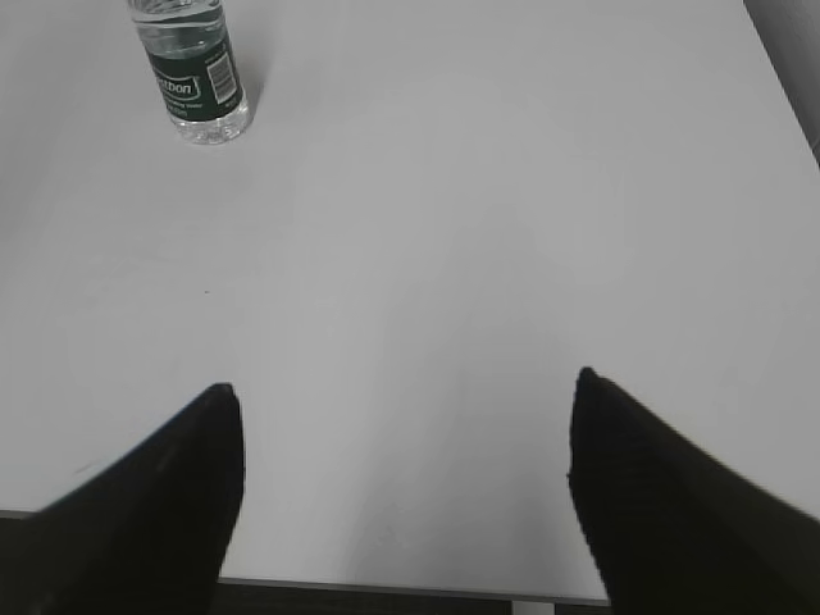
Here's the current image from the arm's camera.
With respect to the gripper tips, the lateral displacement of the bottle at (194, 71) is 5.4 inches left.
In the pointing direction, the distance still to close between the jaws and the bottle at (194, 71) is 13.9 inches.
